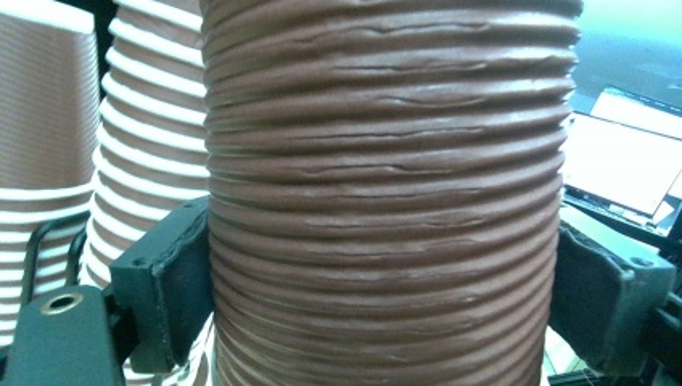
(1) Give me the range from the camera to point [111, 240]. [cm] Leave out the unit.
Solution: 19.3
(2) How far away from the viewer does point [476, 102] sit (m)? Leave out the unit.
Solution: 0.051
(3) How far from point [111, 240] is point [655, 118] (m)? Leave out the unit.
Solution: 5.410
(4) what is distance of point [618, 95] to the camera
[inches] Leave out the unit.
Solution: 164.4
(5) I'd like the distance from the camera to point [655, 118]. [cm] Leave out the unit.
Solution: 399.0
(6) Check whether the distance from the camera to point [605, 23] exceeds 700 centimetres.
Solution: No.
